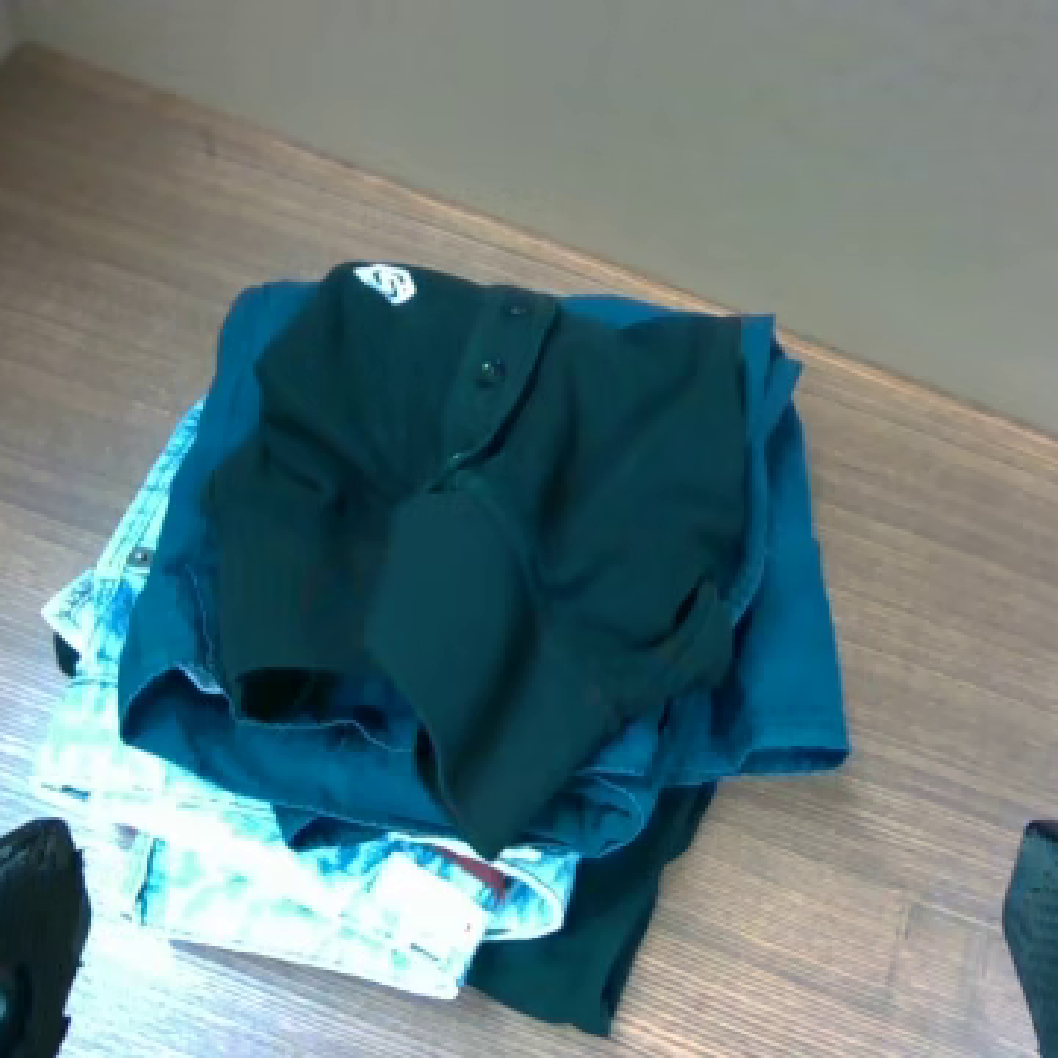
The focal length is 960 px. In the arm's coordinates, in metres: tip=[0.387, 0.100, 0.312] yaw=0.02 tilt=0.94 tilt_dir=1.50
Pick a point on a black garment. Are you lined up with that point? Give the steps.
Black garment: pixel (477, 498)
Spot straight below the gripper: (457, 981)
Error right in the image ≈ -0.004 m
Error up in the image ≈ 0.139 m
Image right, in the arm's axes = (cos(yaw), sin(yaw)) = (cos(0.02), sin(0.02)) = (1.000, 0.020)
Image up, in the arm's axes = (-sin(yaw), cos(yaw)) = (-0.020, 1.000)
Move = error right * image right + error up * image up = -0.004 * (1.000, 0.020) + 0.139 * (-0.020, 1.000) = (-0.007, 0.139) m
Goal = tip + move = (0.387, 0.100) + (-0.007, 0.139) = (0.380, 0.239) m
Length of the move = sqrt((-0.007)^2 + 0.139^2) = 0.139 m
Lined up (within 0.02 m)? 0.139 >= 0.02, so no
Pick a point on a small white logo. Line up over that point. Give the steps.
Small white logo: pixel (386, 277)
Spot straight below the gripper: (457, 981)
Error right in the image ≈ -0.044 m
Error up in the image ≈ 0.250 m
Image right, in the arm's axes = (cos(yaw), sin(yaw)) = (cos(0.02), sin(0.02)) = (1.000, 0.020)
Image up, in the arm's axes = (-sin(yaw), cos(yaw)) = (-0.020, 1.000)
Move = error right * image right + error up * image up = -0.044 * (1.000, 0.020) + 0.250 * (-0.020, 1.000) = (-0.049, 0.249) m
Goal = tip + move = (0.387, 0.100) + (-0.049, 0.249) = (0.338, 0.349) m
Length of the move = sqrt((-0.049)^2 + 0.249^2) = 0.254 m
Lined up to begin with (within 0.02 m)? 0.254 >= 0.02, so no
